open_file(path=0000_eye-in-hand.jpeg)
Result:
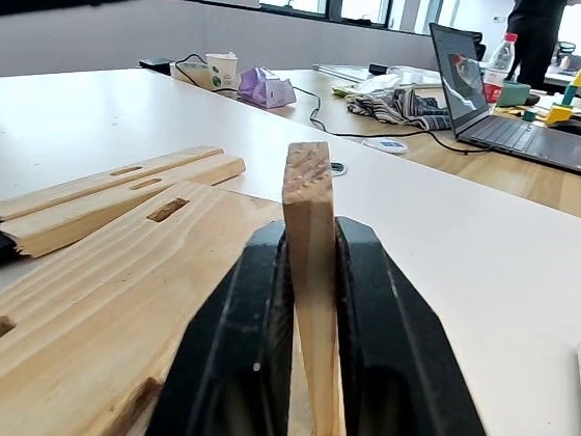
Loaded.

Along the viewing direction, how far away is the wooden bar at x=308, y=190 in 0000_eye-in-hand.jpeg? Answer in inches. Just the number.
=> 3.2
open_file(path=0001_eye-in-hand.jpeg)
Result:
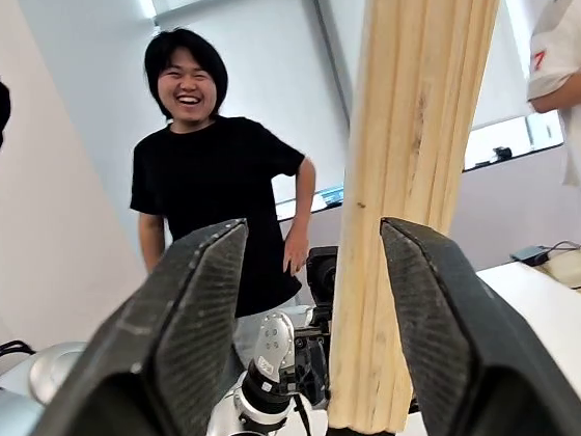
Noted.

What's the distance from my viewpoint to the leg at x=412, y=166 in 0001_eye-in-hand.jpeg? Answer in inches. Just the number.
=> 4.8
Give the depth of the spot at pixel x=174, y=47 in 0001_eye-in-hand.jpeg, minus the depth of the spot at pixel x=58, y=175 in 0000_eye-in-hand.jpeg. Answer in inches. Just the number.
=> 23.3
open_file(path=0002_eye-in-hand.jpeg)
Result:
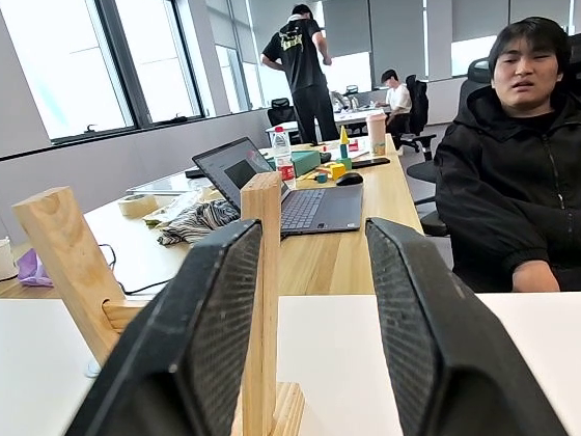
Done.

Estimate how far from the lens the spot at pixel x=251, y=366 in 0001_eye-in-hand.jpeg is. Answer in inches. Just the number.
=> 14.5
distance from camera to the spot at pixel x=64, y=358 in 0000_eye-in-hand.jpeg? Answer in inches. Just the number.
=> 5.7
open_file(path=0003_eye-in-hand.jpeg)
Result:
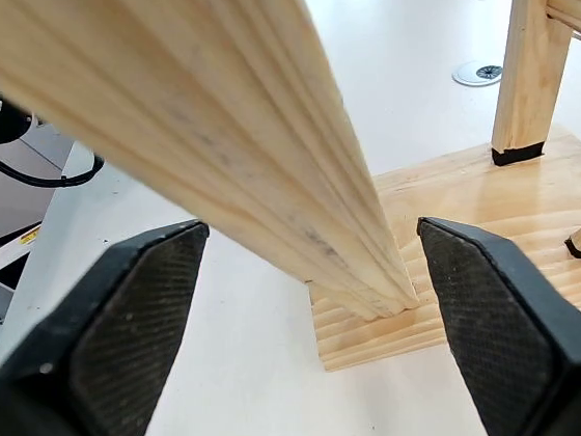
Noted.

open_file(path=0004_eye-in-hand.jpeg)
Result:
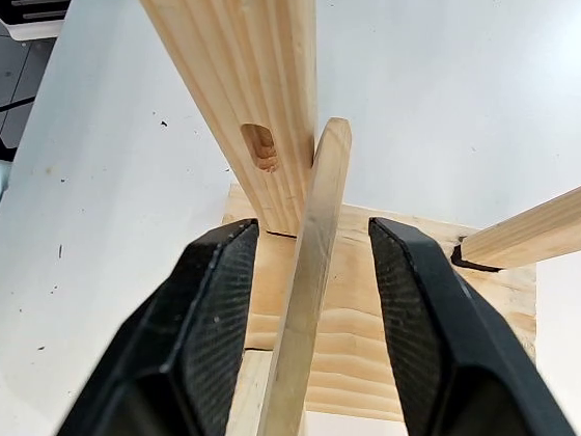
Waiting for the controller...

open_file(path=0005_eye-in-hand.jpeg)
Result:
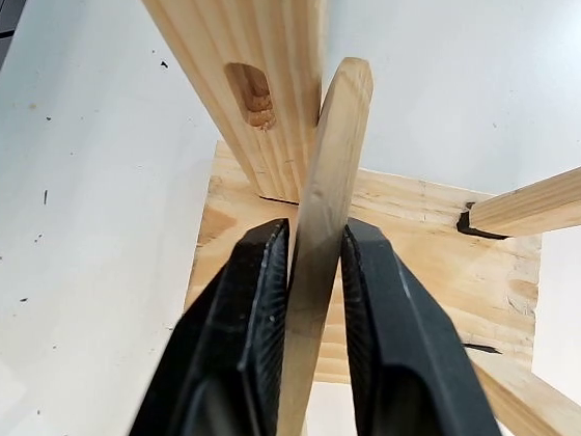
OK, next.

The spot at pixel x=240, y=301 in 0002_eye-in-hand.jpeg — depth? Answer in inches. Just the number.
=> 3.0
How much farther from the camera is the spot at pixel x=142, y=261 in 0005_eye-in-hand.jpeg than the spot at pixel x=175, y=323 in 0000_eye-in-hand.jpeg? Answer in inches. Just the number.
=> 2.1
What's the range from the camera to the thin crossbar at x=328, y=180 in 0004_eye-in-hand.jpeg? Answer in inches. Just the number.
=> 3.9
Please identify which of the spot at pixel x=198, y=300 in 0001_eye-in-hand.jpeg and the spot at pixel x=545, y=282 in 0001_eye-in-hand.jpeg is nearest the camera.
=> spot at pixel x=198, y=300 in 0001_eye-in-hand.jpeg
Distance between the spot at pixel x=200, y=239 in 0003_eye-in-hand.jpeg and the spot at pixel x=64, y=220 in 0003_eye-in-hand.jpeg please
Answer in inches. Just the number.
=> 16.5
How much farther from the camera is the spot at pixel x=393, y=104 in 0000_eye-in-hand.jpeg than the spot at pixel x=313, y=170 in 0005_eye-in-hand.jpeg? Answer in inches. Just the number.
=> 23.7
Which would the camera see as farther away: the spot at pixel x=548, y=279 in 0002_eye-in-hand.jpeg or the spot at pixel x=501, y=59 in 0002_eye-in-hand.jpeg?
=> spot at pixel x=501, y=59 in 0002_eye-in-hand.jpeg
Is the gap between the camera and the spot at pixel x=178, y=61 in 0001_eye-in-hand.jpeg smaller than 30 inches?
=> No
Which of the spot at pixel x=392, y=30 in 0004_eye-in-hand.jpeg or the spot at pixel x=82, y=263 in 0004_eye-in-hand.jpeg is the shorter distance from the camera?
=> spot at pixel x=82, y=263 in 0004_eye-in-hand.jpeg
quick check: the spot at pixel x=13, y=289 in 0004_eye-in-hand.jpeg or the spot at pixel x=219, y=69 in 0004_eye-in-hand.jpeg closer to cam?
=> spot at pixel x=219, y=69 in 0004_eye-in-hand.jpeg
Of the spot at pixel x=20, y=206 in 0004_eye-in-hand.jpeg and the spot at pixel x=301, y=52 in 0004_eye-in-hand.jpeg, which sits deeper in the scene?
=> spot at pixel x=20, y=206 in 0004_eye-in-hand.jpeg
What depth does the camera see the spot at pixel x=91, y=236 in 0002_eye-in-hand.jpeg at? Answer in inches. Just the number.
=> 9.2
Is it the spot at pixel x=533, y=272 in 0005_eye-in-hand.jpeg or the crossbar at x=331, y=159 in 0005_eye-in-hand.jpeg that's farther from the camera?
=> spot at pixel x=533, y=272 in 0005_eye-in-hand.jpeg
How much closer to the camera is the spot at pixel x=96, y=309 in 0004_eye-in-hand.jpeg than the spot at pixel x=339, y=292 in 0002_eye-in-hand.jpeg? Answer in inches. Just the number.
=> 10.6
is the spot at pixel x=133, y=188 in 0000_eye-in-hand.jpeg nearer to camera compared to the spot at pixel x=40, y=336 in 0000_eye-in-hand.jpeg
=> No
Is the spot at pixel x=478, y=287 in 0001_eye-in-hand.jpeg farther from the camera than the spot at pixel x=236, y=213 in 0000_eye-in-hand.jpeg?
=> No
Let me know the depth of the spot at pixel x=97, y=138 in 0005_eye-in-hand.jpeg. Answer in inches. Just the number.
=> 8.7
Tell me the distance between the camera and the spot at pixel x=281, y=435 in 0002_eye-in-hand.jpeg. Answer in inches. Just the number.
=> 10.0
